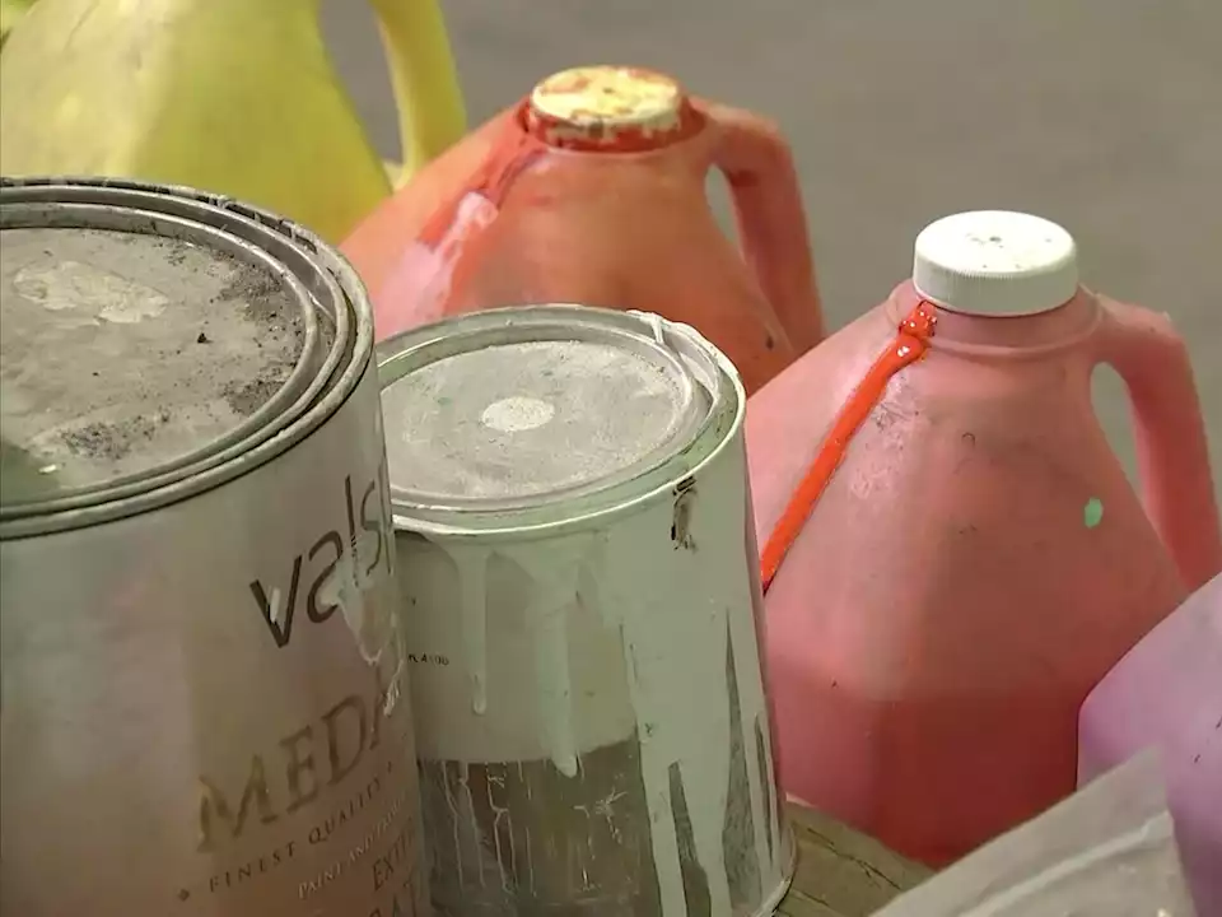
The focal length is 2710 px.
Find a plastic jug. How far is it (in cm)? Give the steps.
Pixel: (966, 535)
Edges: (889, 843), (1045, 222)
Apparent span = √((1045 - 889)² + (843 - 222)²) = 640 px
True span ≈ 21.3 cm
Depth = focal length · true span / apparent span = 2710 · 21.3 / 640 = 90.2 cm
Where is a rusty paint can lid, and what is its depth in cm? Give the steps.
Pixel: (546, 406)
Edges: (387, 427), (738, 383)
Apparent span = √((738 - 387)² + (427 - 383)²) = 354 px
True span ≈ 9.7 cm
Depth = focal length · true span / apparent span = 2710 · 9.7 / 354 = 74.3 cm
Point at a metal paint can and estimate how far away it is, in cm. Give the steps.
Pixel: (581, 619)
Edges: (536, 311), (629, 912)
Apparent span = √((629 - 536)² + (912 - 311)²) = 608 px
True span ≈ 16.4 cm
Depth = focal length · true span / apparent span = 2710 · 16.4 / 608 = 73.1 cm
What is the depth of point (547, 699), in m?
0.717
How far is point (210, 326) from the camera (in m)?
0.647
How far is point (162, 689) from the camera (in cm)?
61.8
